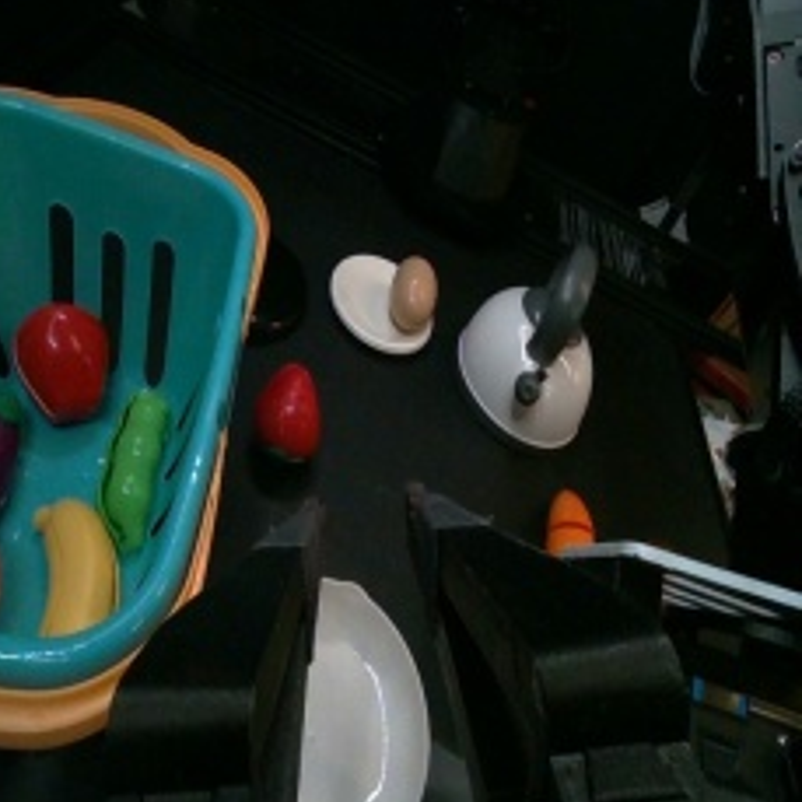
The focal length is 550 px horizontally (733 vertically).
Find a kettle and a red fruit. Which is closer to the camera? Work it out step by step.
Kettle: pixel (527, 362), depth ≈ 48.1 cm
Red fruit: pixel (285, 415), depth ≈ 37.8 cm
Comparison: 37.8 < 48.1
Closer to the camera: red fruit
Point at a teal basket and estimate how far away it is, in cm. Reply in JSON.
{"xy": [19, 201], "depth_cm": 33.0}
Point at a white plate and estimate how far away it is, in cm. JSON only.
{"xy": [365, 765], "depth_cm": 30.3}
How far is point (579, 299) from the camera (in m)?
0.46
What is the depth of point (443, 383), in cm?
51.0
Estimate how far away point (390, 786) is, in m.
0.29
